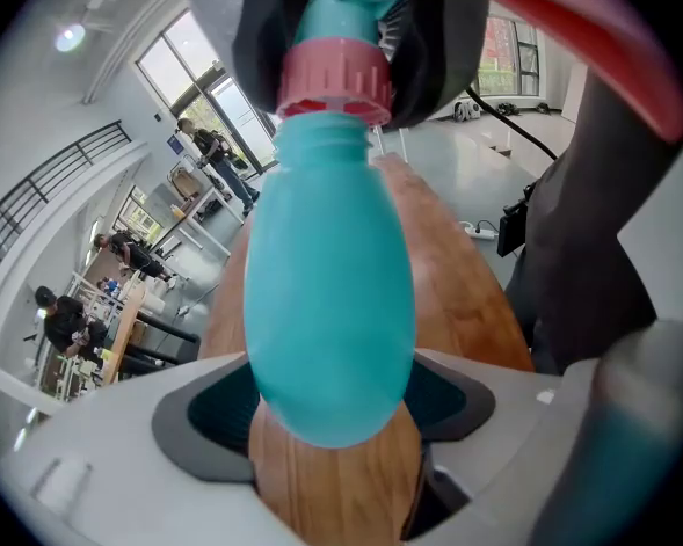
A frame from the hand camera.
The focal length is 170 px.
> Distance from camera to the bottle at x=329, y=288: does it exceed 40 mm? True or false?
true
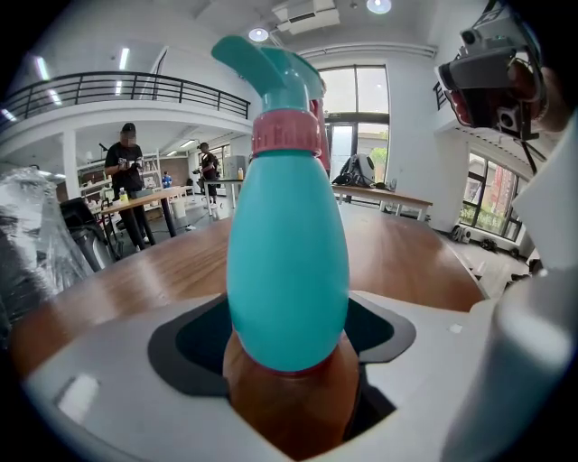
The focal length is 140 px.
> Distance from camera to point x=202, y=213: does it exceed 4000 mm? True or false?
false
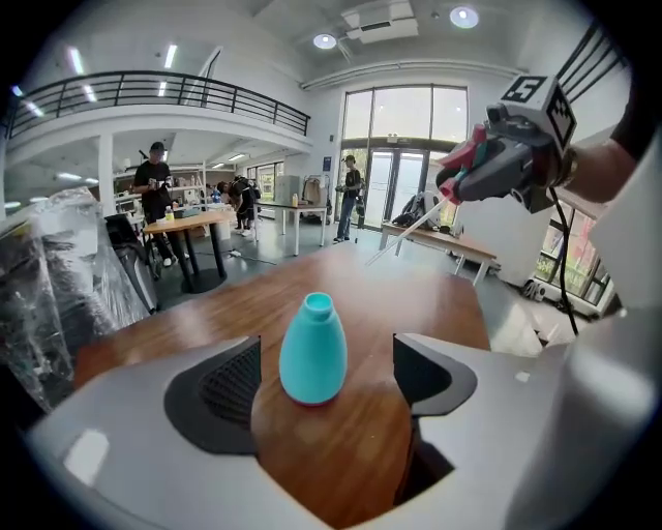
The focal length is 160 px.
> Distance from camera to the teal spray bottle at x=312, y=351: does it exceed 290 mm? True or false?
false
